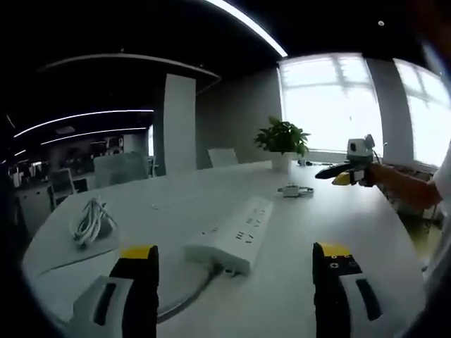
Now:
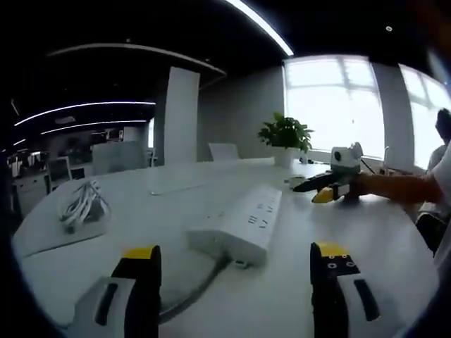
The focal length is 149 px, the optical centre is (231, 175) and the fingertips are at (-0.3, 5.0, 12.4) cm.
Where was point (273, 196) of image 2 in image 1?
[264, 208]
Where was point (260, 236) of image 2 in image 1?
[245, 250]
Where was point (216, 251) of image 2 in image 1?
[209, 262]
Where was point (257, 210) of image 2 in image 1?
[246, 225]
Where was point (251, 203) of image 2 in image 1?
[242, 216]
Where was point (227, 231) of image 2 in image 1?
[218, 247]
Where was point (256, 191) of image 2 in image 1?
[248, 203]
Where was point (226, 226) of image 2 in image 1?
[218, 241]
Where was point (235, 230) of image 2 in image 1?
[225, 245]
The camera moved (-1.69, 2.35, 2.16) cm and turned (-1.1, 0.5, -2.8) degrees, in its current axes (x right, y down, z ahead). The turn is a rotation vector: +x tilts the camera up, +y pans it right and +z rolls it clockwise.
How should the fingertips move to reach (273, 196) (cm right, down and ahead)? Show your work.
Match in image 1: (264, 208)
Lens distortion: small
Corrected for the turn = (264, 208) rotated by (1.1, -0.5, 2.8) degrees = (261, 206)
Parallax in x = 261 - 273 = -12 px
Pixels from centre = 261 - 231 = 30 px
Depth = (focal length * move right - pixels from centre * move ahead) / parallax = (149 * (-1.69) - 30 * 2.16) / (-12) = (-251.81 - 64.8) / (-12) = -316.61 / (-12) = 26.4 cm
Right of the camera ~ 7.8 cm
Down from the camera ~ 3.7 cm
From the fingertips = (right, down, depth) - fingertips = (7.8, 3.7, 26.4) - (-0.3, 5.0, 12.4) = (8.1, -1.3, 14.0) cm
Would the fingertips close on that exact spot? no
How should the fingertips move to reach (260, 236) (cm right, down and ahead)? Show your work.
Match in image 1: (245, 250)
Lens distortion: small
Corrected for the turn = (245, 250) rotated by (1.1, -0.5, 2.8) degrees = (240, 247)
Parallax in x = 240 - 260 = -20 px
Pixels from centre = 240 - 231 = 9 px
Depth = (focal length * move right - pixels from centre * move ahead) / parallax = (149 * (-1.69) - 9 * 2.16) / (-20) = (-251.81 - 19.44) / (-20) = -271.25 / (-20) = 13.6 cm
Right of the camera ~ 2.9 cm
Down from the camera ~ 6.0 cm
From the fingertips = (right, down, depth) - fingertips = (2.9, 6.0, 13.6) - (-0.3, 5.0, 12.4) = (3.2, 1.0, 1.2) cm
Would the fingertips close on that exact spot? maybe
